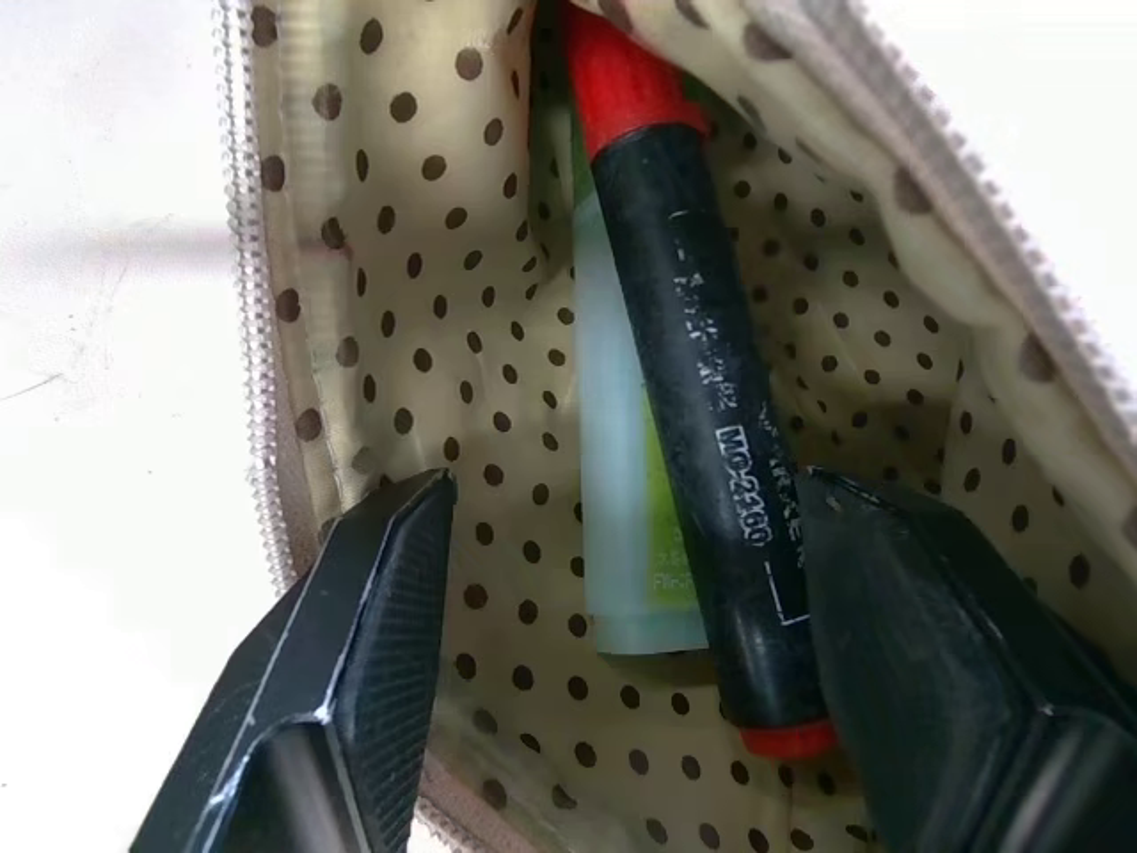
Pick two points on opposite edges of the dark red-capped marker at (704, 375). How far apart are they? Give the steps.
Physical span ≈ 1.9 cm
Endpoints: (647, 390), (760, 362)
Span in the image = √((760 - 647)² + (390 - 362)²) = 116 px
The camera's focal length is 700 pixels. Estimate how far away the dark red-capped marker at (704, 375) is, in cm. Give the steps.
Distance = focal length · physical span / span in the image = 700 · 1.9 / 116 = 11.5 cm
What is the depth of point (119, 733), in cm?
12.5
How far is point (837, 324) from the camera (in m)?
0.13
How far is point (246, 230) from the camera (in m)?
0.07
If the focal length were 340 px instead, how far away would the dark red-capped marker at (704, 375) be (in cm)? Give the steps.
Distance = focal length · physical span / span in the image = 340 · 1.9 / 116 = 5.6 cm
